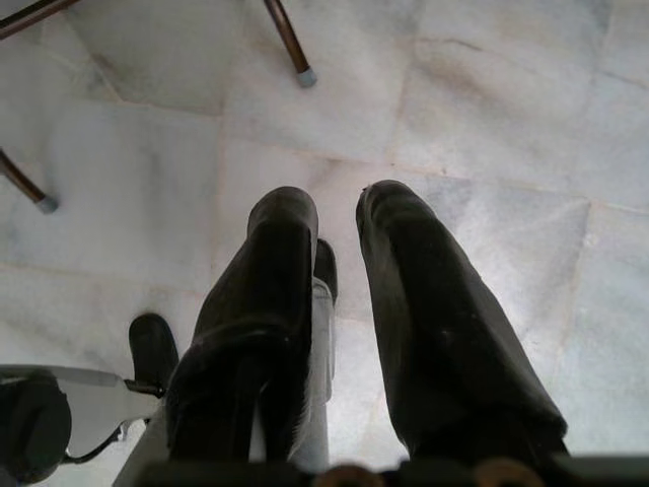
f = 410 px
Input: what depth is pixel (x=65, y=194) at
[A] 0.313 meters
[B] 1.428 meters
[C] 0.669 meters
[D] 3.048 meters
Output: [C]
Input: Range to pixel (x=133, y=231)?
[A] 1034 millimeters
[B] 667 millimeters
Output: [B]
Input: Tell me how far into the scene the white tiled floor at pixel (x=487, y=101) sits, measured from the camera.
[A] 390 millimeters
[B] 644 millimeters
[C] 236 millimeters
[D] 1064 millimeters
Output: [B]
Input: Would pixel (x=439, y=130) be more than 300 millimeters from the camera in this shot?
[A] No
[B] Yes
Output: [B]
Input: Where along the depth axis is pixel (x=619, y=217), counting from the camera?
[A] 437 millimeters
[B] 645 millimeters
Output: [B]
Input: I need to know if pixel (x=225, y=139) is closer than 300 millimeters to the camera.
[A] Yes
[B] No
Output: [B]
